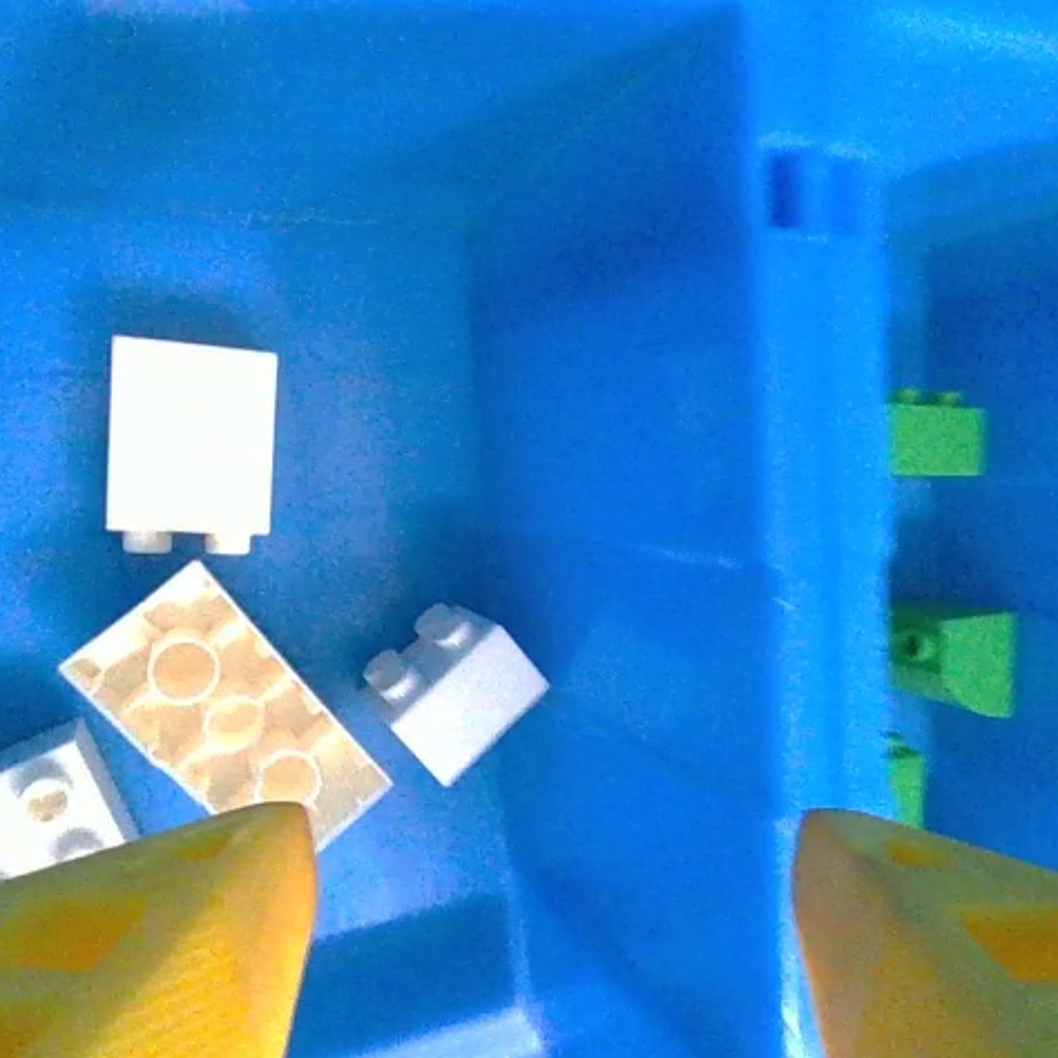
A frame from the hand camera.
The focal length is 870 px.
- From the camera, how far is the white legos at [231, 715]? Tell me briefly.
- Roughly 17.6 cm from the viewpoint.
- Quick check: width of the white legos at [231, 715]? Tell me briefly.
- 3.1 cm
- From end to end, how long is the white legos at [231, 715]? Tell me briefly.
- Maybe 6.4 cm.
